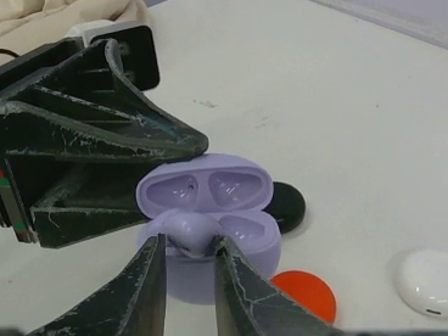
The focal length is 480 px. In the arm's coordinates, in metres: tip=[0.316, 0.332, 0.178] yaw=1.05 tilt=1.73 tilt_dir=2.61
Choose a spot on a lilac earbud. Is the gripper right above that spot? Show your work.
Lilac earbud: at (196, 234)
Where the gripper would land: (191, 256)
Gap right in the image ≈ 0.001 m
Gap up in the image ≈ 0.004 m
Image right, in the arm's axes = (cos(yaw), sin(yaw)) = (cos(1.05), sin(1.05)) = (0.498, 0.867)
Image up, in the arm's axes = (-sin(yaw), cos(yaw)) = (-0.867, 0.498)
Move = gap right × image right + gap up × image up = 0.001 × (0.498, 0.867) + 0.004 × (-0.867, 0.498) = (-0.003, 0.003) m
Target = tip + move = (0.316, 0.332) + (-0.003, 0.003) = (0.313, 0.335) m
Length of the move = √((-0.003)² + 0.003²) = 0.004 m
Lined up (within 0.02 m)? 0.004 < 0.02, so yes
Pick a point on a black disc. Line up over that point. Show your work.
Black disc: at (290, 207)
Where the gripper would land: (191, 256)
Gap right in the image ≈ 0.064 m
Gap up in the image ≈ 0.160 m
Image right, in the arm's axes = (cos(yaw), sin(yaw)) = (cos(1.05), sin(1.05)) = (0.498, 0.867)
Image up, in the arm's axes = (-sin(yaw), cos(yaw)) = (-0.867, 0.498)
Move = gap right × image right + gap up × image up = 0.064 × (0.498, 0.867) + 0.160 × (-0.867, 0.498) = (-0.107, 0.135) m
Target = tip + move = (0.316, 0.332) + (-0.107, 0.135) = (0.209, 0.467) m
Length of the move = √((-0.107)² + 0.135²) = 0.172 m
Already lined up (within 0.02 m)? 0.172 ≥ 0.02, so no
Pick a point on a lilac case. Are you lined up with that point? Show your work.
Lilac case: at (211, 189)
Where the gripper would land: (191, 256)
Gap right in the image ≈ 0.007 m
Gap up in the image ≈ 0.024 m
Image right, in the arm's axes = (cos(yaw), sin(yaw)) = (cos(1.05), sin(1.05)) = (0.498, 0.867)
Image up, in the arm's axes = (-sin(yaw), cos(yaw)) = (-0.867, 0.498)
Move = gap right × image right + gap up × image up = 0.007 × (0.498, 0.867) + 0.024 × (-0.867, 0.498) = (-0.017, 0.018) m
Target = tip + move = (0.316, 0.332) + (-0.017, 0.018) = (0.299, 0.350) m
Length of the move = √((-0.017)² + 0.018²) = 0.025 m
Lined up (within 0.02 m)? 0.025 ≥ 0.02, so no
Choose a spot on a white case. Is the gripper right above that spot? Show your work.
White case: at (436, 283)
Where the gripper would land: (191, 256)
Gap right in the image ≈ 0.145 m
Gap up in the image ≈ 0.084 m (measured parallel to the ground, though from here the point appears below the landing spot)
Image right, in the arm's axes = (cos(yaw), sin(yaw)) = (cos(1.05), sin(1.05)) = (0.498, 0.867)
Image up, in the arm's axes = (-sin(yaw), cos(yaw)) = (-0.867, 0.498)
Move = gap right × image right + gap up × image up = 0.145 × (0.498, 0.867) + 0.084 × (-0.867, 0.498) = (-0.001, 0.168) m
Target = tip + move = (0.316, 0.332) + (-0.001, 0.168) = (0.315, 0.500) m
Length of the move = √((-0.001)² + 0.168²) = 0.168 m
Lined up (within 0.02 m)? 0.168 ≥ 0.02, so no
